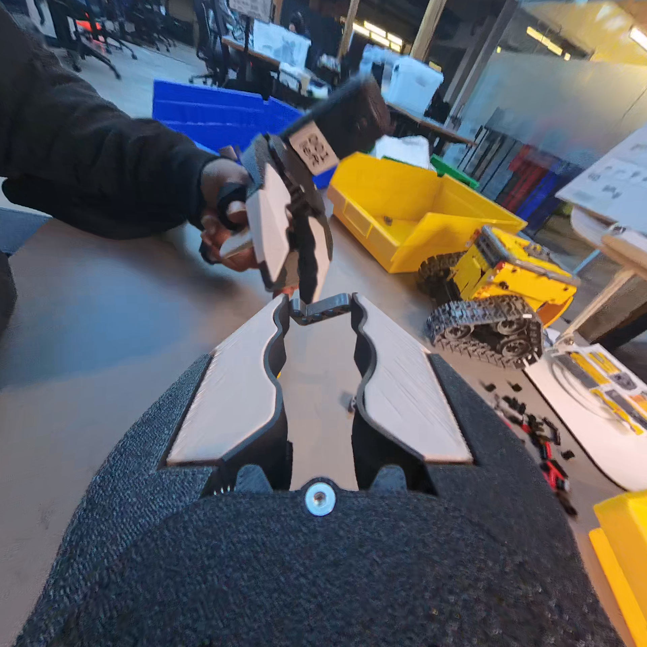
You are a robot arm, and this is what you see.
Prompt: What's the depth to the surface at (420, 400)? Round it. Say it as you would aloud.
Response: eight centimetres

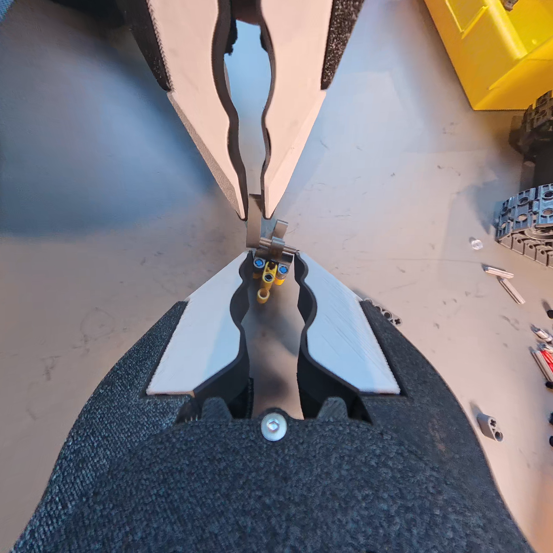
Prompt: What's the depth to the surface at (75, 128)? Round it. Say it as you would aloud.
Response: sixteen centimetres

